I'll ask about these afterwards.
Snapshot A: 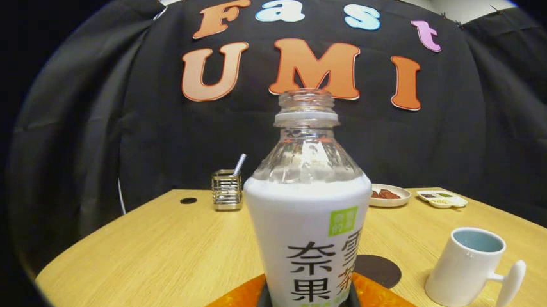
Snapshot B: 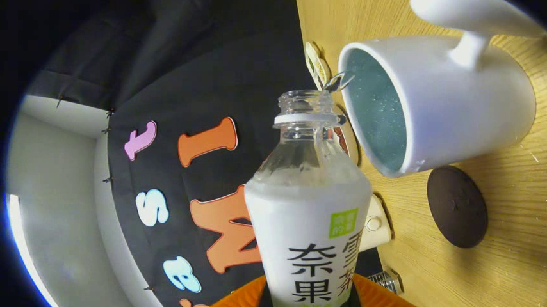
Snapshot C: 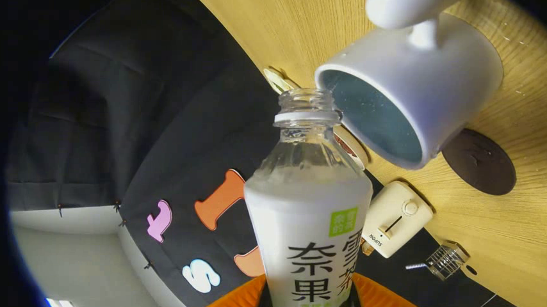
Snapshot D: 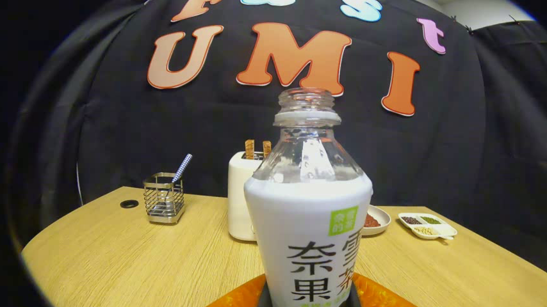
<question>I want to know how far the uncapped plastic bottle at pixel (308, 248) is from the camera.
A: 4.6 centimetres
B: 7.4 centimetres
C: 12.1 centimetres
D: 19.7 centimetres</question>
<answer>B</answer>
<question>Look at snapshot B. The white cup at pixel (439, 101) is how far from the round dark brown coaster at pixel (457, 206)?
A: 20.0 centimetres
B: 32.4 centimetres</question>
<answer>A</answer>
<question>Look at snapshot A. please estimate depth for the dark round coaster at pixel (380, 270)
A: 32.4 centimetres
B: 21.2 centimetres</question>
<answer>B</answer>
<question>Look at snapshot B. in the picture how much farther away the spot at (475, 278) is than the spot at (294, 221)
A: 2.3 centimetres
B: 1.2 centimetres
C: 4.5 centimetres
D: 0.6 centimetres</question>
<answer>C</answer>
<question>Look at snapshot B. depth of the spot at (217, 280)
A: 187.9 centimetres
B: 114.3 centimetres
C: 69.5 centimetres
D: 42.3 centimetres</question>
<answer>C</answer>
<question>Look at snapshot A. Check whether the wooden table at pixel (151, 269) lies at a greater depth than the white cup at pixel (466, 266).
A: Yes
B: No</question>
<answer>A</answer>
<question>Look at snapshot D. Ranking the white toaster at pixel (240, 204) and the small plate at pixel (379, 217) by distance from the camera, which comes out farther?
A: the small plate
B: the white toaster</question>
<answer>A</answer>
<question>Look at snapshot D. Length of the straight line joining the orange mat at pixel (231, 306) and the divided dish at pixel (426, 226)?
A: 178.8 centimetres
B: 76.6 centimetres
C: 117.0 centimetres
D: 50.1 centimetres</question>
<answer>D</answer>
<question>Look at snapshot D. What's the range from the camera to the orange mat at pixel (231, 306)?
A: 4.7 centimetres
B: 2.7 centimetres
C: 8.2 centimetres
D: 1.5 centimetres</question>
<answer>C</answer>
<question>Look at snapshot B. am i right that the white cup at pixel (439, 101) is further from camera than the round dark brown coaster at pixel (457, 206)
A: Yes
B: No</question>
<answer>B</answer>
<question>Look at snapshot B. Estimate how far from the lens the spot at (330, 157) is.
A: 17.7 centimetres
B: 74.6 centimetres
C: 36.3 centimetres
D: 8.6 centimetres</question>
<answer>D</answer>
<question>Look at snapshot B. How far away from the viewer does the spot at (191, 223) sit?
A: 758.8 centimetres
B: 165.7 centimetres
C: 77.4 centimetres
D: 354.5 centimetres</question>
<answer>C</answer>
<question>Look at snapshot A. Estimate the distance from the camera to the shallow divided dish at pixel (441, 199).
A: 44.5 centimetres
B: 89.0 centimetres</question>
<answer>A</answer>
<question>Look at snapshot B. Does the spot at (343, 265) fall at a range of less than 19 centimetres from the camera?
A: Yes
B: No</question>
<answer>A</answer>
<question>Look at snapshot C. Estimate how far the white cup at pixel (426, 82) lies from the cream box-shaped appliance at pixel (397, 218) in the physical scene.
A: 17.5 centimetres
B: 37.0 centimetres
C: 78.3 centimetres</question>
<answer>B</answer>
